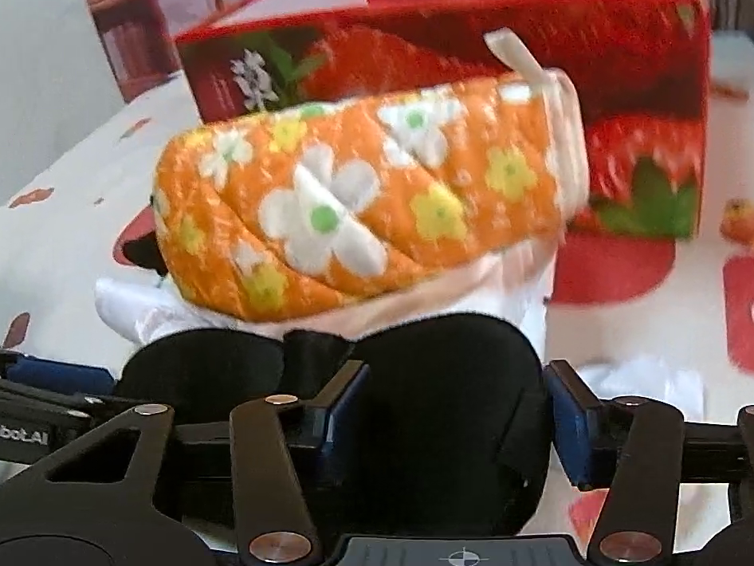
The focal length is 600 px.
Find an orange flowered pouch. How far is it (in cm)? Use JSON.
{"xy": [309, 210], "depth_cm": 23.4}
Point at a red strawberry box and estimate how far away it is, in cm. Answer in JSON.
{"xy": [606, 1], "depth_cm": 22.8}
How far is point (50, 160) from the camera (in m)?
1.083
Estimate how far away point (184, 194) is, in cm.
25.3
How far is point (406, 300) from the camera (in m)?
0.232
